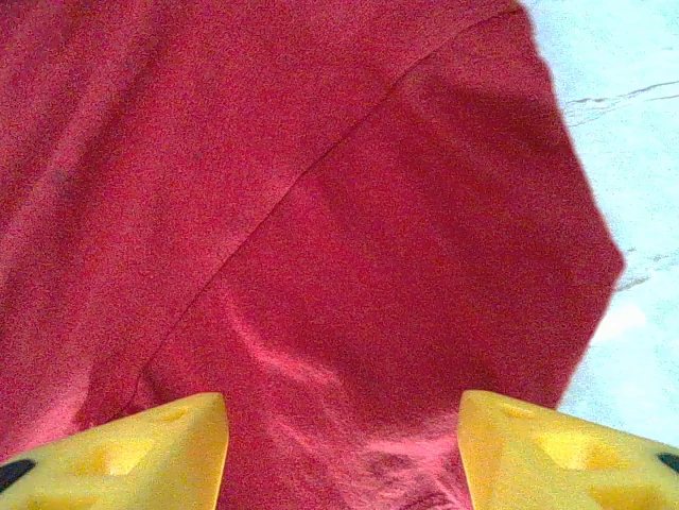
the point at [441, 91] camera depth = 128 mm
the point at [514, 401] camera depth = 83 mm
the point at [314, 468] camera depth = 171 mm
the point at [576, 129] camera depth = 120 mm
the point at [566, 191] camera depth = 124 mm
